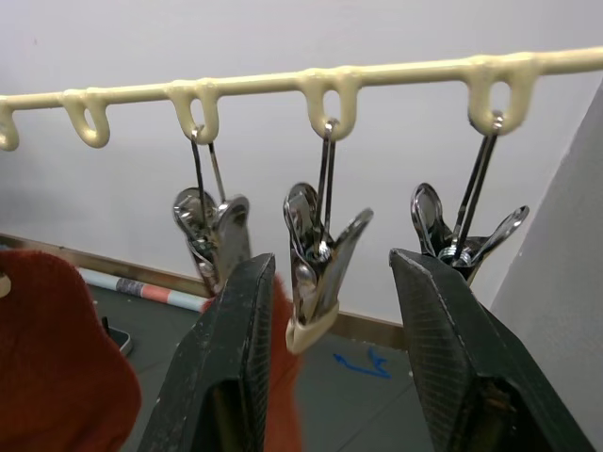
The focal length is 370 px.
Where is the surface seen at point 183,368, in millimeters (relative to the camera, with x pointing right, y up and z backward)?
(-20, -25, -63)

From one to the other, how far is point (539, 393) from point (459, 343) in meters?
0.01

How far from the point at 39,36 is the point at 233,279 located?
1.09 m

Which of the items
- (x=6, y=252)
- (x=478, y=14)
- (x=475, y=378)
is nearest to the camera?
(x=475, y=378)

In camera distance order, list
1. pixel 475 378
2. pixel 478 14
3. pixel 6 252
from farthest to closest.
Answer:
pixel 478 14 → pixel 6 252 → pixel 475 378

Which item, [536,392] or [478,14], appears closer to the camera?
[536,392]

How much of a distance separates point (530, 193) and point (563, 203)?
0.08m

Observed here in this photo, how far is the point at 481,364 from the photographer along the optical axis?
0.06m

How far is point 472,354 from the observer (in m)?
0.06

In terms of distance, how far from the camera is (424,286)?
0.08 m

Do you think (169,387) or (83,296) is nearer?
(169,387)

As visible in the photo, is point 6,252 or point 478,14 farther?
point 478,14

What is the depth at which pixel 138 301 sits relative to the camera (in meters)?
1.15

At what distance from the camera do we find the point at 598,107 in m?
0.63

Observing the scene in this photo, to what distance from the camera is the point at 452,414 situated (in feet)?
0.21

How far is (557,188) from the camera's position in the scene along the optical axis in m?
0.71

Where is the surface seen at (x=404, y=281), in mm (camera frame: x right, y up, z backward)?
(27, -15, -95)

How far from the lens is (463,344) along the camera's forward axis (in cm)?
6.4

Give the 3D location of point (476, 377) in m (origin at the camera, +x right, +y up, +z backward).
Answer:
(0.029, -0.025, -0.060)

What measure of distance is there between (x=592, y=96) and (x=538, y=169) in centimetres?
15.2

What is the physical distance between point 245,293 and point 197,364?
1.9cm

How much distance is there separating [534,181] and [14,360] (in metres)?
0.86

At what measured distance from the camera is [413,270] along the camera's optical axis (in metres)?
0.09
